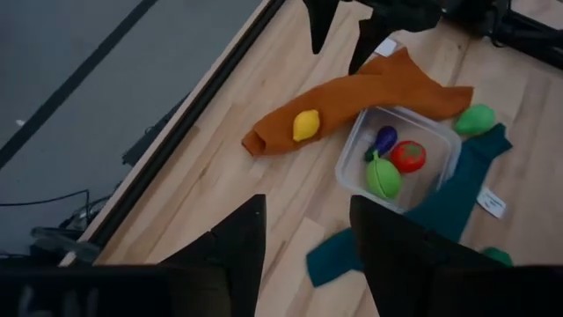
The photo places the surface at (303, 32) at a depth of 23.6in.
From the surface at (530, 157) to the surface at (415, 219) it is 12.9in.
The estimated distance from the surface at (393, 293) to the surface at (484, 80) is 26.5in.
The distance separating the surface at (422, 210) and the surface at (303, 32) is roughly 16.7in.
Comparing the surface at (283, 202) with the surface at (422, 210), the object at greater depth is the surface at (283, 202).
